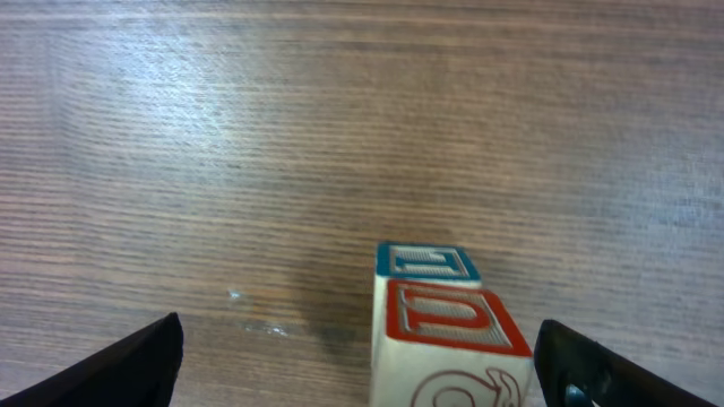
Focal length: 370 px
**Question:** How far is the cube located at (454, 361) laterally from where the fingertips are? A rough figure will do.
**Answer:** right by 2 centimetres

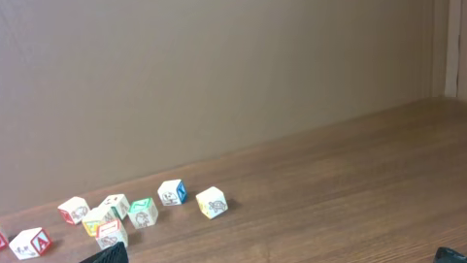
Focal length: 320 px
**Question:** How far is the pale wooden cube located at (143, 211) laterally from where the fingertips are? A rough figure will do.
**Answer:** left by 20 centimetres

